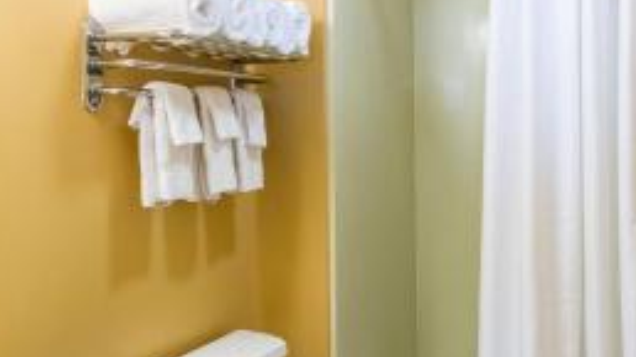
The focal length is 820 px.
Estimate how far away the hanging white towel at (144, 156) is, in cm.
184.7
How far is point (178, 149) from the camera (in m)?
1.85
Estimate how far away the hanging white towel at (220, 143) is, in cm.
199.3
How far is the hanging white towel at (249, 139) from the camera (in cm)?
214.2
